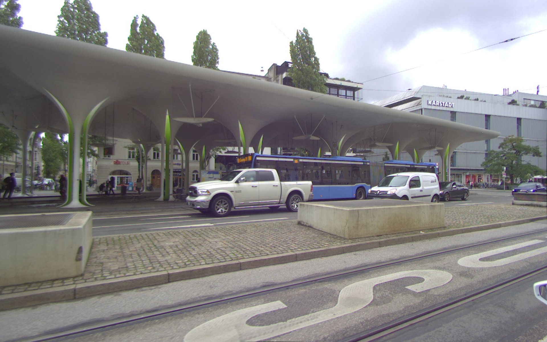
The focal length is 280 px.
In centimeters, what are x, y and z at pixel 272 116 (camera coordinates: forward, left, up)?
(2185, 24, 422)

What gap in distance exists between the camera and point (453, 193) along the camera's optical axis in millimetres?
21065

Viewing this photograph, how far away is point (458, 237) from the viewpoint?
6870mm

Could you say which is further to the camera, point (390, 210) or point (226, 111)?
point (226, 111)

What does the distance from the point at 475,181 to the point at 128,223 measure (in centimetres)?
7484

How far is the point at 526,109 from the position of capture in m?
75.9

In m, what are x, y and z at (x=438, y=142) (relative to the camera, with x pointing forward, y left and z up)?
(33.61, -19.53, 3.48)

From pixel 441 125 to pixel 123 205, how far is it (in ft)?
96.4

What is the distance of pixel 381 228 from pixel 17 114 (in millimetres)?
30259

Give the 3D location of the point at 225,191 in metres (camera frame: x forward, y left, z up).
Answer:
(11.26, 1.99, -0.72)

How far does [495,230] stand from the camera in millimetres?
7802

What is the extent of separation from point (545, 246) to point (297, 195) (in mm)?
8477

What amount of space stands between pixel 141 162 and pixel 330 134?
29817 millimetres

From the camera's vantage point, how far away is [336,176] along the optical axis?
18660 millimetres

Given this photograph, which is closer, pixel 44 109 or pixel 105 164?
pixel 44 109

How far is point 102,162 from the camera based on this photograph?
44564 millimetres

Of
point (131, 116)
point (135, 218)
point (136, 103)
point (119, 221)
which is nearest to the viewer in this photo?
point (119, 221)

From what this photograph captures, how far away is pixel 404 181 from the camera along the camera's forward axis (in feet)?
50.5

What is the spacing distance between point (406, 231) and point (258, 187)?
6359 mm

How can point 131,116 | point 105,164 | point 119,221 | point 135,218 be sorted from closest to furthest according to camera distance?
point 119,221, point 135,218, point 131,116, point 105,164

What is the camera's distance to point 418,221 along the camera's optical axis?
750cm

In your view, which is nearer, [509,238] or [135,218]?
[509,238]

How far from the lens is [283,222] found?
797 cm
